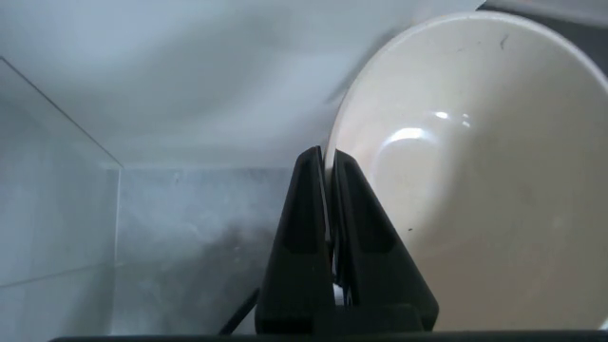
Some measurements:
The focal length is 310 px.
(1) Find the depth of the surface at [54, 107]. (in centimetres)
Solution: 31.3 cm
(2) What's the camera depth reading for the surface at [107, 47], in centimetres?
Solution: 22.3 cm
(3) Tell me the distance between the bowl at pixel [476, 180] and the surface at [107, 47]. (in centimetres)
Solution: 25.7 cm
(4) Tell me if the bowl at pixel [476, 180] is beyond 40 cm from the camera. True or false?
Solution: false
